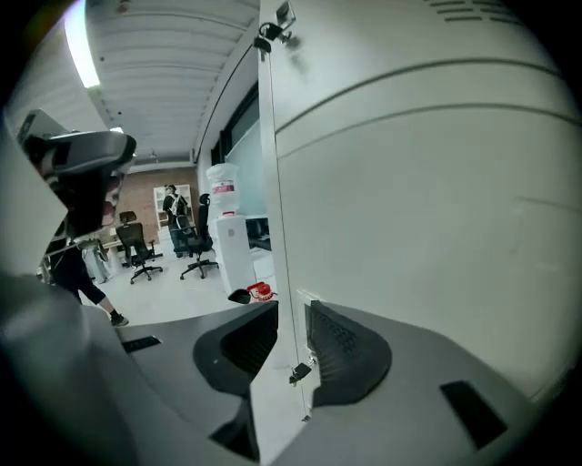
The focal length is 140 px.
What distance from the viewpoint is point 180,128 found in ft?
6.637

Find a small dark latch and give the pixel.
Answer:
(297, 371)

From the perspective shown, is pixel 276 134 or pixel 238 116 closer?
pixel 276 134

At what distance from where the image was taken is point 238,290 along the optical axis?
110.5 centimetres

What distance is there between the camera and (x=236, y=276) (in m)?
1.235

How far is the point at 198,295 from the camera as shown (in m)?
1.374

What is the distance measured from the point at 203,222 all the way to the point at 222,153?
1.500 metres

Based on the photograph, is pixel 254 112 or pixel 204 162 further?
pixel 204 162

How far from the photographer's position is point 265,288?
65.3 centimetres

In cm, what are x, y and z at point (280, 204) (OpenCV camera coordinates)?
(-1.3, -3.4, 15.6)

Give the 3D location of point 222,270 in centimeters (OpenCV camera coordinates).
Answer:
(-68.2, 36.2, 125.2)

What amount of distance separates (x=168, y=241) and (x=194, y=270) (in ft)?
6.807

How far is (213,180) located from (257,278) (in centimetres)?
103.3

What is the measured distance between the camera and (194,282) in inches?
66.80

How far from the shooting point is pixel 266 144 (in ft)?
0.485

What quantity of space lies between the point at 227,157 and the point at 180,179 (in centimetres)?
215.6

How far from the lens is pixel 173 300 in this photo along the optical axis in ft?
4.096
